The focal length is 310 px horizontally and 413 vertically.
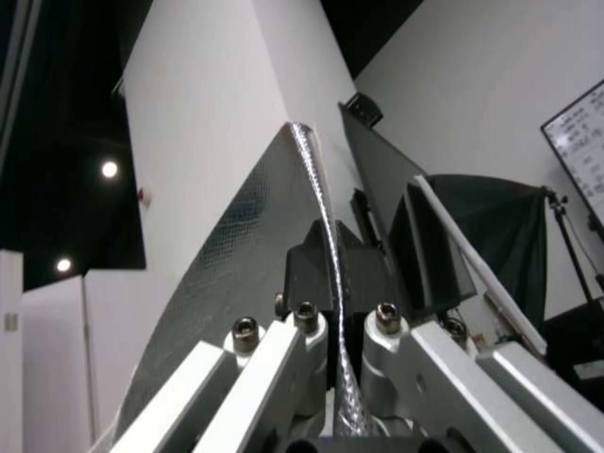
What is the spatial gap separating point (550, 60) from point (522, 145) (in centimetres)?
47.6

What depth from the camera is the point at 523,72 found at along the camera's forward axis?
2268mm

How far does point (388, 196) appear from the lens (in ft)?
3.467

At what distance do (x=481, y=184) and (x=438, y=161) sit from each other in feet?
4.582

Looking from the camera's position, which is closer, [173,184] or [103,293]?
[103,293]

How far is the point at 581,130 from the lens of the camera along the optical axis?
193.9 centimetres

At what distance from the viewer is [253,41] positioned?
136.6cm

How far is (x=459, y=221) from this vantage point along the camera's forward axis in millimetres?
1258

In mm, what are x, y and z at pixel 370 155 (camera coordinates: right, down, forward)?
(236, -194, 1086)

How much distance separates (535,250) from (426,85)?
197.1cm

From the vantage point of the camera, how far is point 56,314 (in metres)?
1.115

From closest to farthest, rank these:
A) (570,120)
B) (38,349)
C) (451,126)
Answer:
1. (38,349)
2. (570,120)
3. (451,126)

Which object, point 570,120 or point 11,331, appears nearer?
point 11,331

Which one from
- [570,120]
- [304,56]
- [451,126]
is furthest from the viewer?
[451,126]

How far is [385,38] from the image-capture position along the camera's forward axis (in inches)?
121.47

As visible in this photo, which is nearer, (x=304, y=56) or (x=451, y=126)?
(x=304, y=56)

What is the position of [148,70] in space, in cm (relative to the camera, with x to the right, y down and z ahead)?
(-102.7, -78.5, 199.6)

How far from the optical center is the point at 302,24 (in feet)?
6.142

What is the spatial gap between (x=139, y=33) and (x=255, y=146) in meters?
1.504

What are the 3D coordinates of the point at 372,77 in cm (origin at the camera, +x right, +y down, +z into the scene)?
(70.7, -116.8, 312.8)

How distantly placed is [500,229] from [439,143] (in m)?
1.608

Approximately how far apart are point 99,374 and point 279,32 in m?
1.363

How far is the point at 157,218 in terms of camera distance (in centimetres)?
175.1
